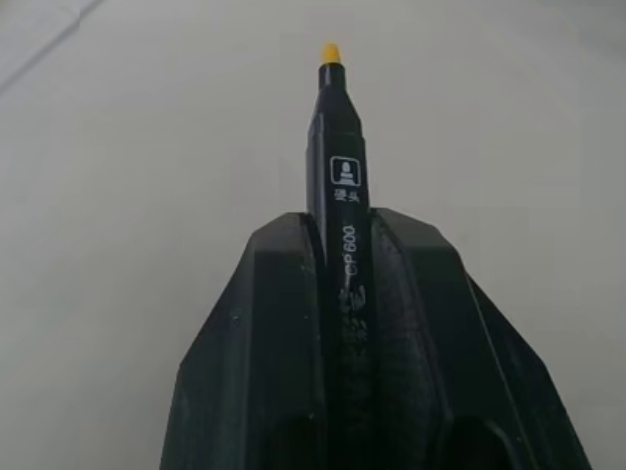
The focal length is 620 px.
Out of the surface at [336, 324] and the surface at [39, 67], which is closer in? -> The surface at [336, 324].
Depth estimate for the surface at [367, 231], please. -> 90 mm.
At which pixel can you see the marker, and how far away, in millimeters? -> [337, 142], 99 mm
